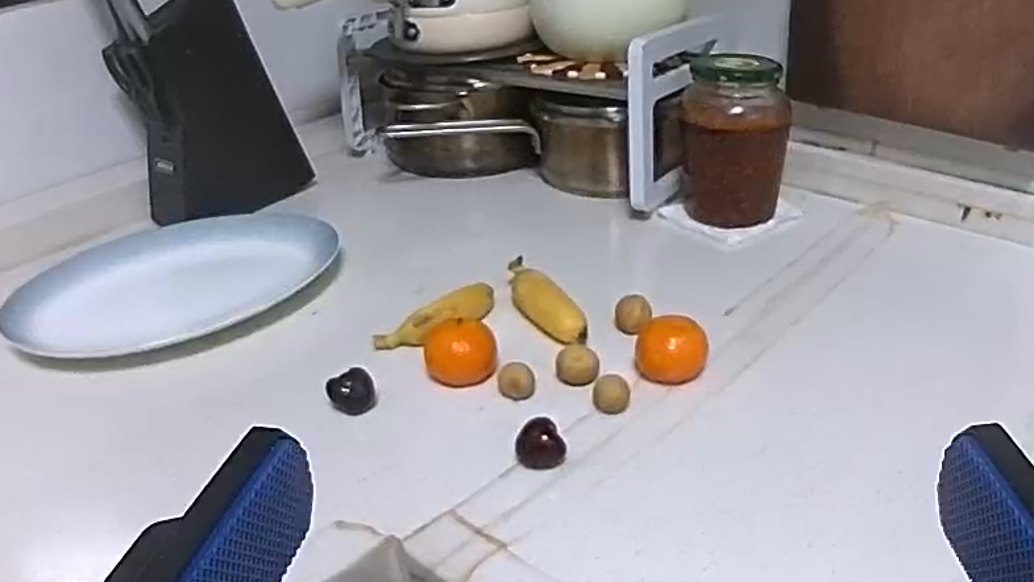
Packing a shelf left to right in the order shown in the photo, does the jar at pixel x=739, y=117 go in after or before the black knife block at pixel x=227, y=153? after
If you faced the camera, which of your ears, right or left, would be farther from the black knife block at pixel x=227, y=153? left
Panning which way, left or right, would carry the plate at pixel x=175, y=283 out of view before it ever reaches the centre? right
